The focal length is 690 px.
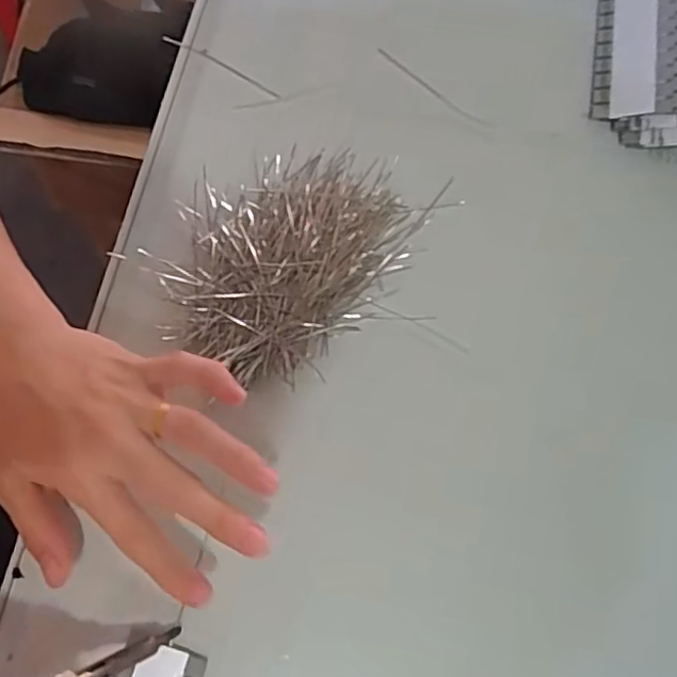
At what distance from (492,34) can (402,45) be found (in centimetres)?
5.4

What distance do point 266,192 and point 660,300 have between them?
220 mm

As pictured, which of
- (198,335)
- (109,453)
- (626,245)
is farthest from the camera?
(626,245)

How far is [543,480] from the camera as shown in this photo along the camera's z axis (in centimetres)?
39.6

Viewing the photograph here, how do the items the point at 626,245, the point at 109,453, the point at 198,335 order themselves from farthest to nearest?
the point at 626,245, the point at 198,335, the point at 109,453

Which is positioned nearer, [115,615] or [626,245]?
[115,615]

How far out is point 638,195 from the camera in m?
0.41

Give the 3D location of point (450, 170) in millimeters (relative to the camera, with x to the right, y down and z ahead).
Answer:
(59, -94, 400)

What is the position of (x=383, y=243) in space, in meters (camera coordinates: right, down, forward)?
(0.021, -0.050, 0.377)

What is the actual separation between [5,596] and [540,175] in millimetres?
360

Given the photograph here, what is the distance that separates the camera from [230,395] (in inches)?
12.01

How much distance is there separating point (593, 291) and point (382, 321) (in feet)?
0.39

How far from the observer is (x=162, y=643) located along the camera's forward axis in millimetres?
305

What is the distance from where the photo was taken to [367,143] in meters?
0.40

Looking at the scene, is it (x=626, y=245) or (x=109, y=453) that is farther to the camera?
(x=626, y=245)

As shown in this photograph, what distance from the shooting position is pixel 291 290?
0.36 metres

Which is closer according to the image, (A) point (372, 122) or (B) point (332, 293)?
(B) point (332, 293)

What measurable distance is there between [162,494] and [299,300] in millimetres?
124

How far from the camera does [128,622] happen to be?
31.2 centimetres

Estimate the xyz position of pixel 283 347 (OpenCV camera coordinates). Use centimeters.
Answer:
(-3.1, 0.5, 35.1)

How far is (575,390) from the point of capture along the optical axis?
0.40 meters

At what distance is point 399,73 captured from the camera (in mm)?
418

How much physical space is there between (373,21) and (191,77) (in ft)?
0.39
